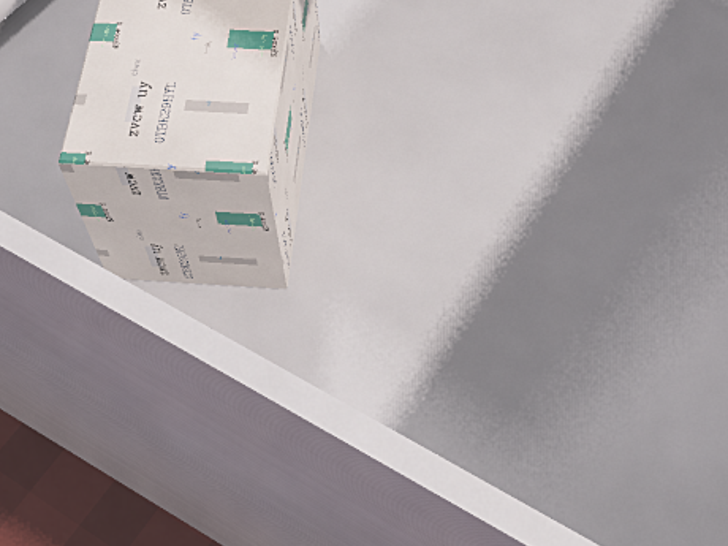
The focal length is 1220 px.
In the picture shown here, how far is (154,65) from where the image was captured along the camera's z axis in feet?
1.36

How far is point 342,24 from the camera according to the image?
20.56 inches

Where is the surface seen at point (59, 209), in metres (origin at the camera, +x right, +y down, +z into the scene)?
(-0.119, -0.025, 0.480)

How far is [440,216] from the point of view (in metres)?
0.47

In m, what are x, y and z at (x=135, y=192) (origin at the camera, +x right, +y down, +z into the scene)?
(-0.076, -0.027, 0.409)

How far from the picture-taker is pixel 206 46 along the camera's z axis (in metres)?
0.42

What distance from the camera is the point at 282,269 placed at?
0.45 m

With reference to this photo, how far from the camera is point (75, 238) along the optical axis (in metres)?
0.47

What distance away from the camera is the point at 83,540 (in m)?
0.42

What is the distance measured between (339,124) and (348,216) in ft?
0.14

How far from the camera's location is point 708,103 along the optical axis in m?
0.50

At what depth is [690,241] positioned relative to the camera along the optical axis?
46.5 cm

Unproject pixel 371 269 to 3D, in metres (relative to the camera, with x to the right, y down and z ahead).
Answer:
(0.003, -0.001, 0.463)
